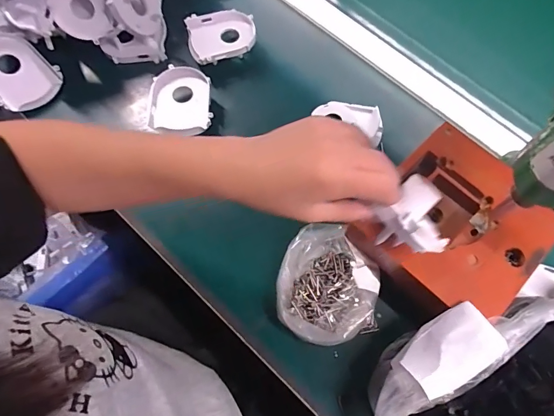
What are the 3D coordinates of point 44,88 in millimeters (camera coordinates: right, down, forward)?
(-267, -138, 493)

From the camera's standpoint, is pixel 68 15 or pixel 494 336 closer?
pixel 494 336

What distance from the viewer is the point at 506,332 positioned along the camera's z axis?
0.953ft

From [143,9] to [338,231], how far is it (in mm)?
351

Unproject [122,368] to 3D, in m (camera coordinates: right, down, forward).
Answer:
(-0.113, 0.120, 0.295)

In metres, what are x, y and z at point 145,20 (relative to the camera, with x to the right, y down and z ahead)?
(-0.152, -0.219, 0.490)

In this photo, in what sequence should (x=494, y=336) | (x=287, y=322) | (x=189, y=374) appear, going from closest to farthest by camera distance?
1. (x=494, y=336)
2. (x=287, y=322)
3. (x=189, y=374)

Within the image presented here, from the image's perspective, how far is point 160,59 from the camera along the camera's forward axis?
1.696 ft

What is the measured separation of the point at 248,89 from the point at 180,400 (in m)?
0.36

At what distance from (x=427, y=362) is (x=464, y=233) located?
12.9cm

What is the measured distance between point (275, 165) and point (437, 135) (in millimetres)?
201

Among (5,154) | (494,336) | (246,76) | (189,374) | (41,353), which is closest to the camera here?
(41,353)

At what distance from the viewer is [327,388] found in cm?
35.3

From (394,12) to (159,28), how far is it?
55.6 centimetres

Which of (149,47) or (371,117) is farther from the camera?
(149,47)

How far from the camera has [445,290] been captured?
1.027ft

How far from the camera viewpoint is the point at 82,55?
51.4 cm

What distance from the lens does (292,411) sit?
0.51 m

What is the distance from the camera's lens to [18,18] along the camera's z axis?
455 mm

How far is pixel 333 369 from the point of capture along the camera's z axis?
359 millimetres

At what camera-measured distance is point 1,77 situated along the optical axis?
0.48m

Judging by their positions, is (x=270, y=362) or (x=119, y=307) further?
(x=119, y=307)

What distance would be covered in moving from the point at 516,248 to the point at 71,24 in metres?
0.53
